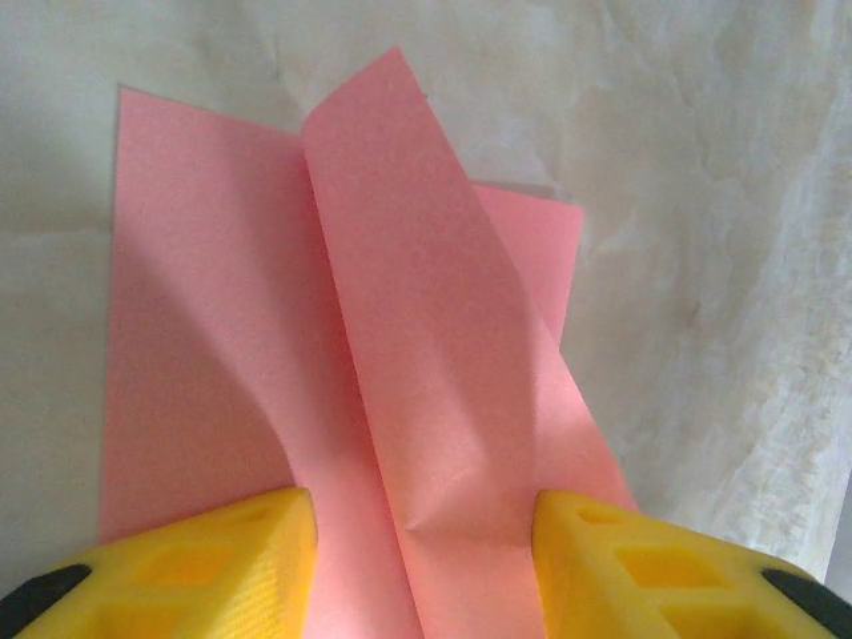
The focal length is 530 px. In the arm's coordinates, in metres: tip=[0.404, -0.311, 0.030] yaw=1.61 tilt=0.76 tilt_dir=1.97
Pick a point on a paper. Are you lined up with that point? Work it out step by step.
Paper: at (237, 396)
Spot straight below the gripper: (421, 515)
Error right in the image ≈ -0.026 m
Error up in the image ≈ 0.025 m
Image right, in the arm's axes = (cos(yaw), sin(yaw)) = (cos(1.61), sin(1.61)) = (-0.039, 0.999)
Image up, in the arm's axes = (-sin(yaw), cos(yaw)) = (-0.999, -0.039)
Move = error right · image right + error up · image up = -0.026 · (-0.039, 0.999) + 0.025 · (-0.999, -0.039) = (-0.024, -0.027) m
Goal = tip + move = (0.404, -0.311) + (-0.024, -0.027) = (0.380, -0.338) m
Distance to move = √((-0.024)² + (-0.027)²) = 0.036 m
Lined up (within 0.02 m)? 0.036 ≥ 0.02, so no
